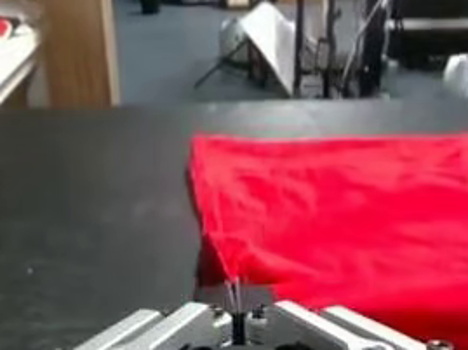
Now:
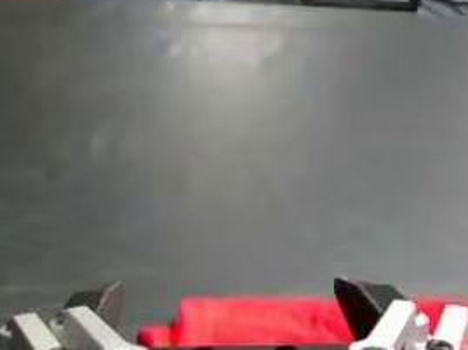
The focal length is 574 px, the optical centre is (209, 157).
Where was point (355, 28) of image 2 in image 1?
[389, 112]
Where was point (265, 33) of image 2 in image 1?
[301, 121]
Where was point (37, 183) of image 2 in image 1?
[82, 242]
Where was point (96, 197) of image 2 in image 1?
[136, 251]
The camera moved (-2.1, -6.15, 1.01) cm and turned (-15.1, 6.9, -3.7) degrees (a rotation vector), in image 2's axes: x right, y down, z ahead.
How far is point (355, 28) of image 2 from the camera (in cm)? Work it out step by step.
In image 1: (389, 112)
Lens distortion: small
Corrected for the turn = (389, 112) rotated by (15.1, -6.9, 3.7) degrees = (330, -33)
Disparity in y = -33 − 28 = -61 px
Pixels from centre = -33 − 157 = -190 px
Depth = (focal length × move down − pixels from centre × move ahead) / disparity = (574 × (-6.15) − (-190) × 1.01) / (-61) = (-3530.1 − (-191.9)) / (-61) = -3338.2 / (-61) = 54.7 cm
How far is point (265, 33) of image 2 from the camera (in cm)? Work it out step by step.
In image 1: (301, 121)
Lens distortion: small
Corrected for the turn = (301, 121) rotated by (15.1, -6.9, 3.7) degrees = (241, -32)
Disparity in y = -32 − 33 = -65 px
Pixels from centre = -32 − 157 = -189 px
Depth = (focal length × move down − pixels from centre × move ahead) / disparity = (574 × (-6.15) − (-189) × 1.01) / (-65) = (-3530.1 − (-190.89)) / (-65) = -3339.21 / (-65) = 51.4 cm
